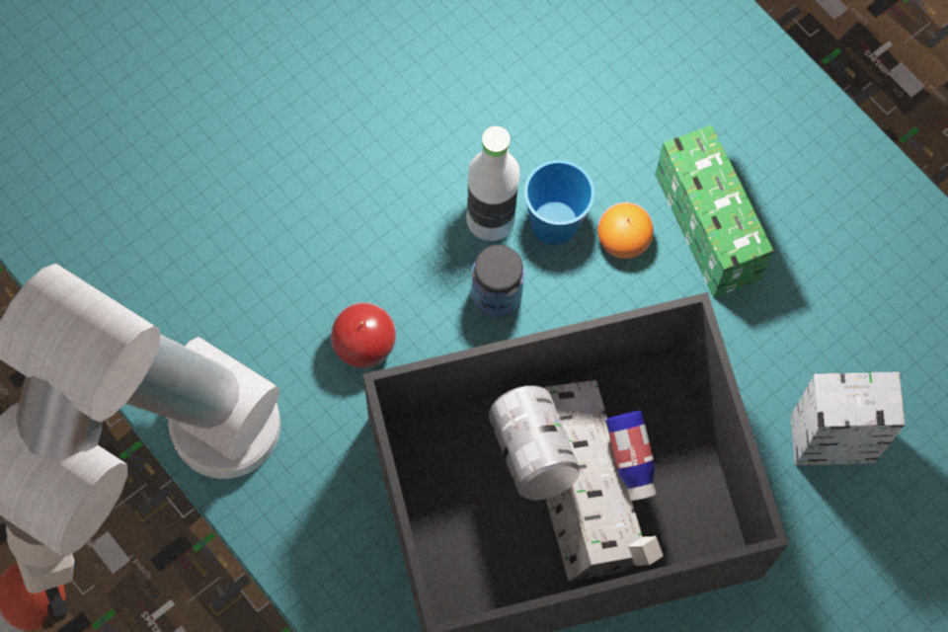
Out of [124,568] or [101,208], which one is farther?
[124,568]

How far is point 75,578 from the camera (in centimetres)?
314.7

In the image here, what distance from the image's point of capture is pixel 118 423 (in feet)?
10.624

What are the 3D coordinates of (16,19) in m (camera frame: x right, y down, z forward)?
(-0.587, -0.381, 2.466)

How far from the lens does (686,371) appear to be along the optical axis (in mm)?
2316

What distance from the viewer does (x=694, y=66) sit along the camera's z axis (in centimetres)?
245.9

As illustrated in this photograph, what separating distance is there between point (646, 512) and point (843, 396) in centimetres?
27.6

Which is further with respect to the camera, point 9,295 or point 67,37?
point 9,295

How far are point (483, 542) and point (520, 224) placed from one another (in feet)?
1.330

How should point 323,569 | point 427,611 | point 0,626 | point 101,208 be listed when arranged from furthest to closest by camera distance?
point 0,626, point 101,208, point 323,569, point 427,611

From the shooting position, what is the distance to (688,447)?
2.283 metres

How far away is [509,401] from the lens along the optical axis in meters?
2.154

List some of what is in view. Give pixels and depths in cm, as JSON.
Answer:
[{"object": "box", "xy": [713, 211], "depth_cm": 228.6}, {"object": "bottle", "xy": [493, 188], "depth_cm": 223.2}]

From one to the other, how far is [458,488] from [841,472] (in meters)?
0.455

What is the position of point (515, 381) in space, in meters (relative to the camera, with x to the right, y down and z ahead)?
(0.050, 0.078, 2.272)

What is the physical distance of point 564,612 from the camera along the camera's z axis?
83.26 inches

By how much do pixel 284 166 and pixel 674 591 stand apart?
71.9 cm

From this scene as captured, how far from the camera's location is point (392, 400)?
2.217 m
